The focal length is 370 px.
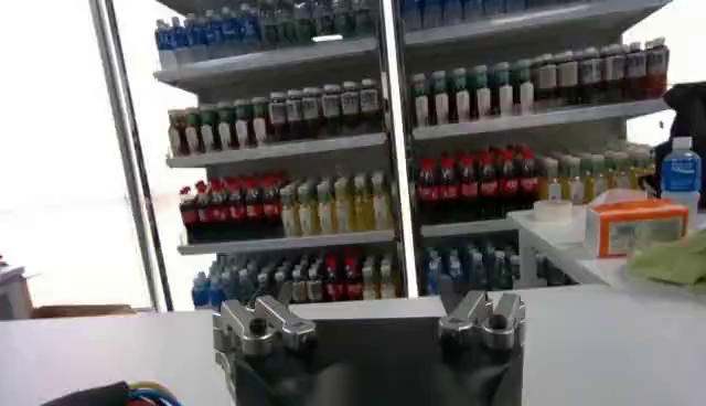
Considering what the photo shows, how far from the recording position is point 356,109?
1371mm

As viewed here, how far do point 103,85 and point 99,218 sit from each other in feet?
2.669

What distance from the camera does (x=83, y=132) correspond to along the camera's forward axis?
86.52 inches

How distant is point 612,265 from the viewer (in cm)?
66.8

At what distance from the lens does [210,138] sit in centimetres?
145.1

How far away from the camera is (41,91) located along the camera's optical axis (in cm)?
218.2

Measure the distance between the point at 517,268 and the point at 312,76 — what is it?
114.7cm

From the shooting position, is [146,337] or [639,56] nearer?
[146,337]

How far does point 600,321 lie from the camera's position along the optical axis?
48.7cm

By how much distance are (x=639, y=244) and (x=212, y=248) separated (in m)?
1.365

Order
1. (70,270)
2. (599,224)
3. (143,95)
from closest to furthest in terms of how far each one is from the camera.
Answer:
(599,224), (143,95), (70,270)

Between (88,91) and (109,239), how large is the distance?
909 mm

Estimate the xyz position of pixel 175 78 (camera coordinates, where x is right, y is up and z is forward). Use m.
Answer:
(-0.728, 0.526, 1.456)

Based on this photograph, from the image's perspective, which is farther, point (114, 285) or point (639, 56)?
point (114, 285)

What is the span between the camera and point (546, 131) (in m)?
1.556

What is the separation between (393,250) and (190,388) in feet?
3.847

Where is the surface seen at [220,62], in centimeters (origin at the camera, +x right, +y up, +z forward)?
(-51.9, 55.8, 137.3)

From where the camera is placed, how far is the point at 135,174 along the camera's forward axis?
2.173 metres

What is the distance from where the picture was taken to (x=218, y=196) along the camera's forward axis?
1463 millimetres

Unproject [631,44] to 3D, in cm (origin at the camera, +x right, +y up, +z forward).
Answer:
(91.9, 55.4, 121.2)

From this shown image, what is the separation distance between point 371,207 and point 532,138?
785 millimetres

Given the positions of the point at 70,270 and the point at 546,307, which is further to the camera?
the point at 70,270

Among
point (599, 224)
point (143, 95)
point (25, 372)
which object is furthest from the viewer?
point (143, 95)
